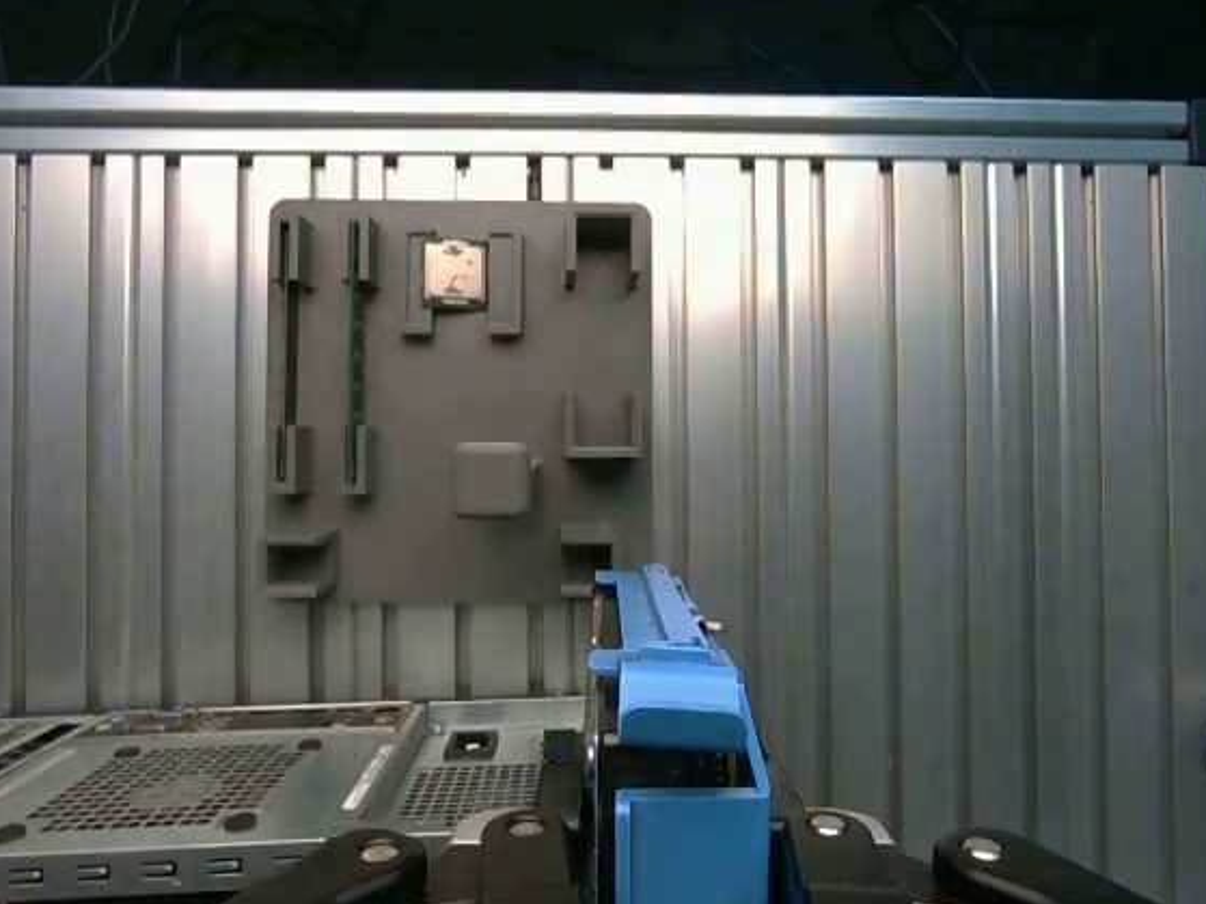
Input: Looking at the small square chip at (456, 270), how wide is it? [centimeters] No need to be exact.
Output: Roughly 3 cm
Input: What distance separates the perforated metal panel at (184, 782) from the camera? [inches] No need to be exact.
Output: Roughly 14 in
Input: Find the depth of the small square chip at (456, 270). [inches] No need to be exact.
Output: Roughly 18 in
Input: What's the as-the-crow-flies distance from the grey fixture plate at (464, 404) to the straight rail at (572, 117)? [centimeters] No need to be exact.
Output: Roughly 17 cm
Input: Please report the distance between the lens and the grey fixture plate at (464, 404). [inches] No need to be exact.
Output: Roughly 18 in
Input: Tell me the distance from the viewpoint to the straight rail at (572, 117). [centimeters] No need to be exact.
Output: Roughly 48 cm
